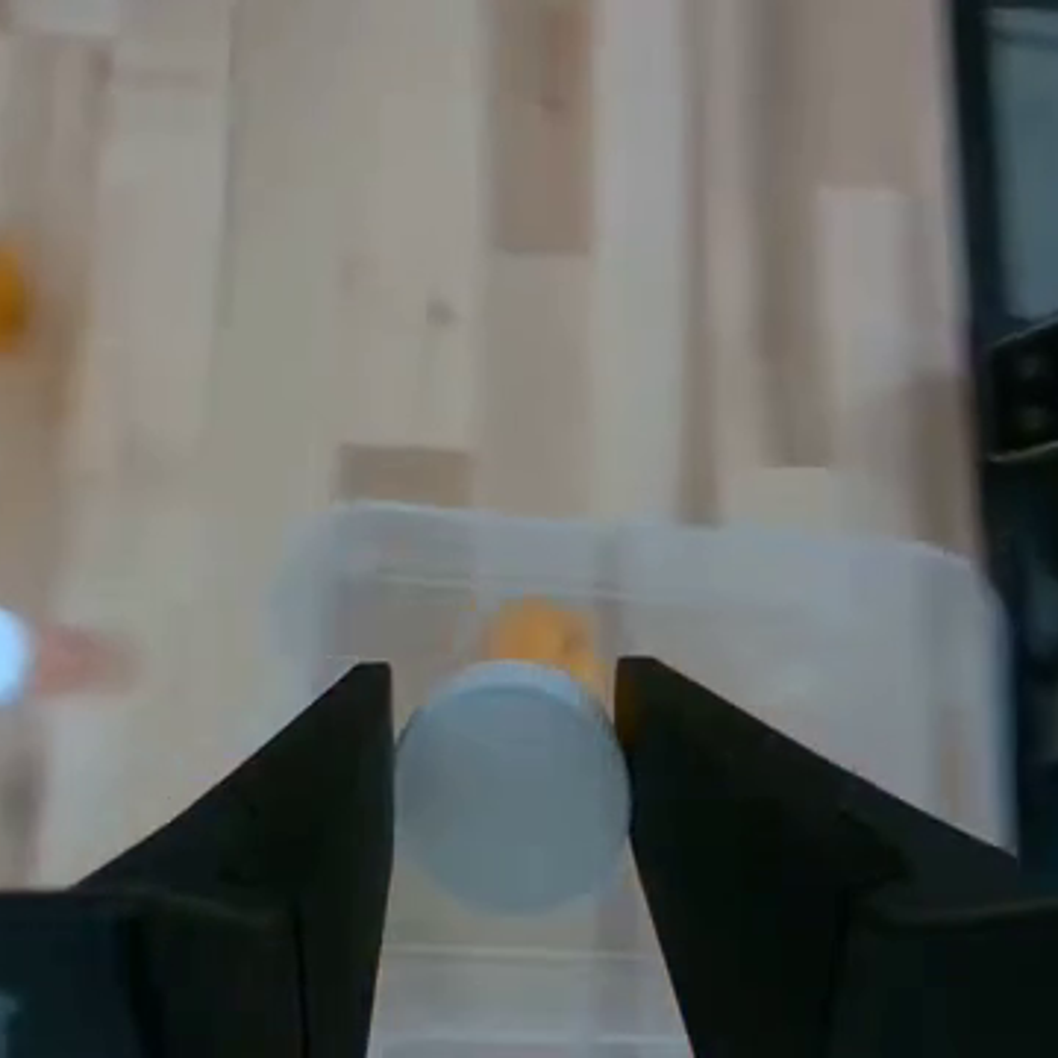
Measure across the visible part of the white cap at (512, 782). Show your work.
Real size ≈ 2.6 cm
Opposite edges: (512, 665), (512, 915)
Size in the image = 915 − 665 = 250 px
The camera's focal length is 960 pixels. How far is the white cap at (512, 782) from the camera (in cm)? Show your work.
Depth = focal length × real size / size in the image = 960 × 2.6 / 250 = 10.0 cm
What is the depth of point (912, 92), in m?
0.371
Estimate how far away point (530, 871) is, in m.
0.096
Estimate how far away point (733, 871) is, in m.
0.073
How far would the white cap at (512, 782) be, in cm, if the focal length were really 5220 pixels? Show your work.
Depth = focal length × real size / size in the image = 5220 × 2.6 / 250 = 54.3 cm
